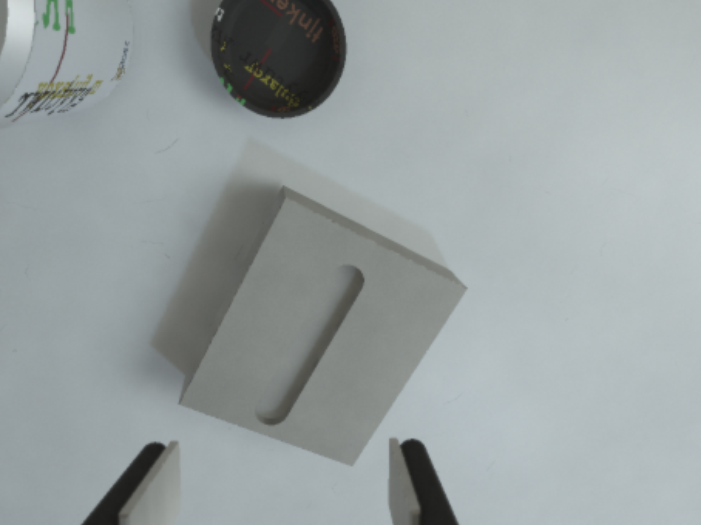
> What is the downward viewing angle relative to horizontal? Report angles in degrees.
69 deg
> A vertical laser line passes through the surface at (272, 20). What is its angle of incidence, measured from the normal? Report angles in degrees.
0 deg
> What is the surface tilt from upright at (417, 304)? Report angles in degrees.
90 deg
